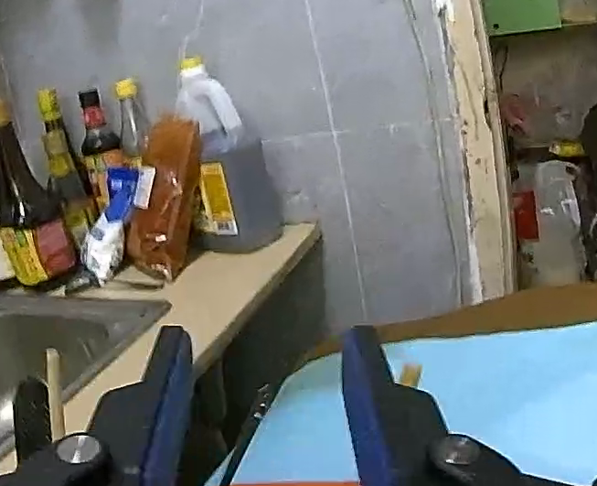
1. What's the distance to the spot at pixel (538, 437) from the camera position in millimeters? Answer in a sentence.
The z-distance from the camera to the spot at pixel (538, 437) is 300 mm.
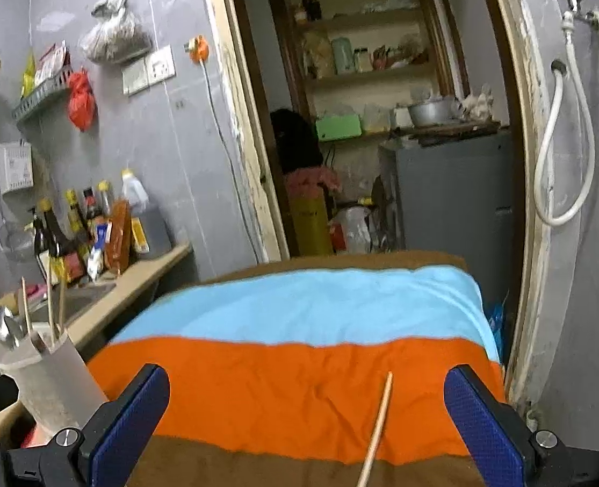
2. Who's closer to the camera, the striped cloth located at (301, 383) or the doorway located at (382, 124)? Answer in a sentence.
In this photo, of the striped cloth located at (301, 383) and the doorway located at (382, 124), the one closer to the camera is the striped cloth.
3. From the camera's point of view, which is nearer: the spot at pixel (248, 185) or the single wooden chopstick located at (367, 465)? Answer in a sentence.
Depth-wise, of the spot at pixel (248, 185) and the single wooden chopstick located at (367, 465), the nearer is the single wooden chopstick located at (367, 465).
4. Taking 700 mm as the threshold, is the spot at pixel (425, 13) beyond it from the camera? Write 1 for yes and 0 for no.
1
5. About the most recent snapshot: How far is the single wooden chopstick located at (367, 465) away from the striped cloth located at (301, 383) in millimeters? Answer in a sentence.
Between the single wooden chopstick located at (367, 465) and the striped cloth located at (301, 383), the distance is 124 mm.
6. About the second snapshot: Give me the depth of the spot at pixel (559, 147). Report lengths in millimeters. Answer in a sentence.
The spot at pixel (559, 147) lies at roughly 594 mm from the camera.
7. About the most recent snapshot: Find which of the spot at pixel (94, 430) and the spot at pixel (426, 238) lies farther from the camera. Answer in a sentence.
Between the spot at pixel (94, 430) and the spot at pixel (426, 238), the object deeper in the scene is the spot at pixel (426, 238).
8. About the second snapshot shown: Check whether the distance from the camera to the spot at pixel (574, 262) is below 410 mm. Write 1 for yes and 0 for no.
0
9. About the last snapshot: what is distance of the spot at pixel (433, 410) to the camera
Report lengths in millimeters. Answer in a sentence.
The image puts the spot at pixel (433, 410) at a depth of 246 mm.
